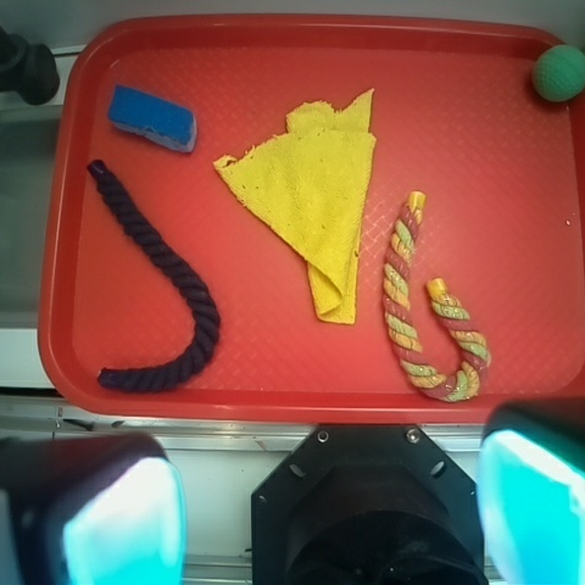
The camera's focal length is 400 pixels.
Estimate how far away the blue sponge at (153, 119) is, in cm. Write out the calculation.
Real size: about 3.0 cm
Endpoints: (146, 138), (161, 99)
Apparent size = sqrt((161 - 146)^2 + (138 - 99)^2) = 42 px
Distance = focal length * real size / apparent size = 400 * 3.0 / 42 = 28.6 cm
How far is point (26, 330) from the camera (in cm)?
28.4
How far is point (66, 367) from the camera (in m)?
0.27
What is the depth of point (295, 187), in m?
0.28
